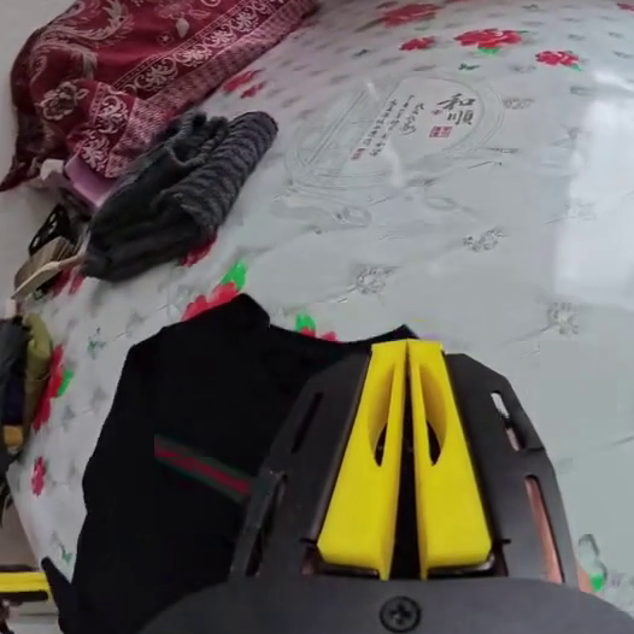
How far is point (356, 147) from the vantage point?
0.55m

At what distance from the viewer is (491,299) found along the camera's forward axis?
311mm

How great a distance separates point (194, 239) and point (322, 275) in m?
0.30

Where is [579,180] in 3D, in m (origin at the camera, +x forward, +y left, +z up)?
(0.325, -0.316, 0.184)

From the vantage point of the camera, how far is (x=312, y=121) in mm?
675

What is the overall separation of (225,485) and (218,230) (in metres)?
0.44

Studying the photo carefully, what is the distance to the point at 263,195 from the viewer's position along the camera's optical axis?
23.55 inches

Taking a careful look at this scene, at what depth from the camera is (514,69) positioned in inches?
19.69

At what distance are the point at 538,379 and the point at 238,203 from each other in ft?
1.89

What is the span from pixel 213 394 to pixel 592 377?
0.41 meters

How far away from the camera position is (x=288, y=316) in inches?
16.87

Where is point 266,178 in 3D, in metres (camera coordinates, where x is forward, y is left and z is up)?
(0.625, 0.100, 0.261)

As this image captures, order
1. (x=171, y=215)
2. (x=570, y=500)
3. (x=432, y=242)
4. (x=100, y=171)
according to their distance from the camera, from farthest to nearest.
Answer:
(x=100, y=171) > (x=171, y=215) > (x=432, y=242) > (x=570, y=500)

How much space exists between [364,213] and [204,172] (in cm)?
33.1

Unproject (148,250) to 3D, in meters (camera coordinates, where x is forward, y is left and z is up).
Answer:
(0.648, 0.340, 0.138)

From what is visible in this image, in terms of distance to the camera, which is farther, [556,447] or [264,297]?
[264,297]

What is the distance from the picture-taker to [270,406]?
0.37 metres

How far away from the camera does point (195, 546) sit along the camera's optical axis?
31.7 centimetres

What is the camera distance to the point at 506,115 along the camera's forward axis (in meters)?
0.44

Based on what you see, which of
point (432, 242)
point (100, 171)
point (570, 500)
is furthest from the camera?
point (100, 171)

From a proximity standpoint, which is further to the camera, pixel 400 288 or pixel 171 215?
pixel 171 215

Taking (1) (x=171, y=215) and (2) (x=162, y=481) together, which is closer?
(2) (x=162, y=481)

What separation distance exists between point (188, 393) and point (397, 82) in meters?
0.71
